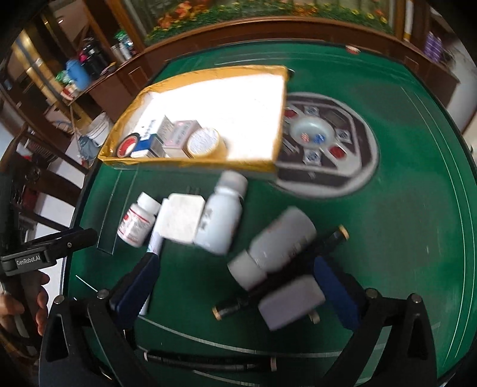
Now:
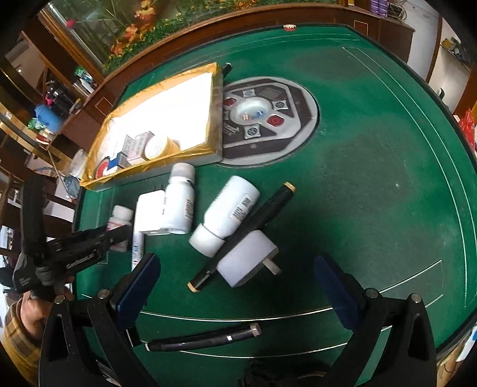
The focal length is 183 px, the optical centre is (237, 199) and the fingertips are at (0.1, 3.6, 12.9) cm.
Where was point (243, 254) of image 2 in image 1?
[288, 298]
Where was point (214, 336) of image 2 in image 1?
[229, 364]
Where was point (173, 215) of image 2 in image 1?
[215, 233]
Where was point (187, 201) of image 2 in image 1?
[234, 221]
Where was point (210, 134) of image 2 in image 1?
[277, 150]
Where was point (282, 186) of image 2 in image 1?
[336, 230]
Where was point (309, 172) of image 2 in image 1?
[361, 220]
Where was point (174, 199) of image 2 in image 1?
[220, 215]
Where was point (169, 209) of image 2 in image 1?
[212, 225]
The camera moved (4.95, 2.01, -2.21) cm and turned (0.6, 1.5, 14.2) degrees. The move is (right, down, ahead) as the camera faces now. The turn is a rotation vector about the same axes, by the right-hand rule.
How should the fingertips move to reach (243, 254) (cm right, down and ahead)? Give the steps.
In image 1: (288, 298)
Lens distortion: too large to triangulate
Depth by eye ≈ 13.9 cm
Right of the camera = (x - centre x) · depth / focal length = (243 - 237) · 13.9 / 183 = 0.5 cm
Down from the camera = (y - centre y) · depth / focal length = (254 - 199) · 13.9 / 183 = 4.2 cm
Offset = (right, down, depth) - fingertips = (0.5, 4.2, 13.9) - (0.1, 3.6, 12.9) = (0.4, 0.6, 1.0) cm
If I closed now, would that point be between the fingertips? maybe
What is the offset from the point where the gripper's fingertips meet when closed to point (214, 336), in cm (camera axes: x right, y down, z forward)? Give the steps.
In image 1: (229, 364)
Lens distortion: too large to triangulate
Depth by eye ≈ 14.0 cm
Right of the camera ≈ -2.2 cm
Down from the camera ≈ 13.2 cm
Offset = (right, down, depth) - fingertips = (-2.2, 13.2, 14.0) - (0.1, 3.6, 12.9) = (-2.3, 9.6, 1.1) cm
If I closed now, would that point be between the fingertips? no
